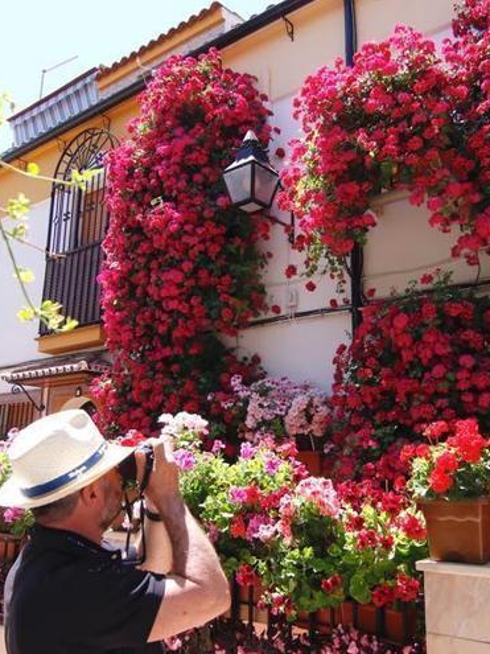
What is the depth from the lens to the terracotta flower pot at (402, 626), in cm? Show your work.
Edges: (383, 627), (419, 627)
Actual size parallel to the image plane ≈ 18.3 cm
Size in the image = 419 − 383 = 36 px
Focal length ≈ 610 px
Depth = focal length × actual size ÷ size in the image = 610 × 18.3 ÷ 36 = 310.1 cm
